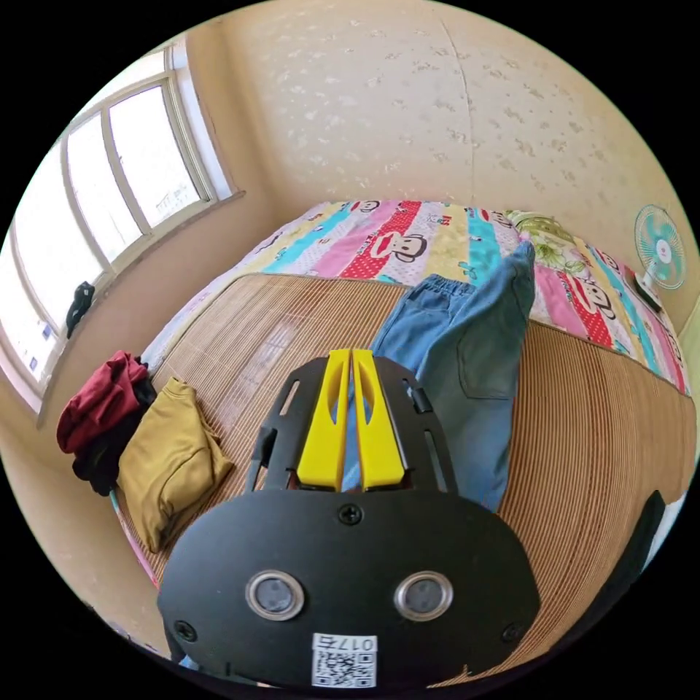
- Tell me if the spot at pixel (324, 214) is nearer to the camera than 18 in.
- No
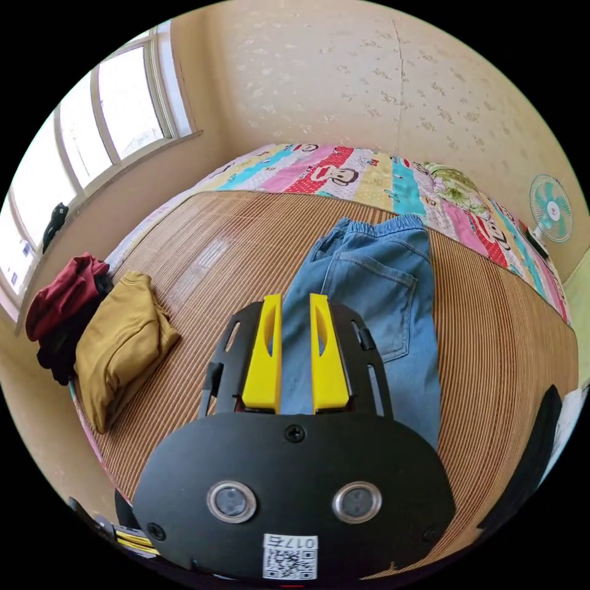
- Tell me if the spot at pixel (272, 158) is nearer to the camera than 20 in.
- No
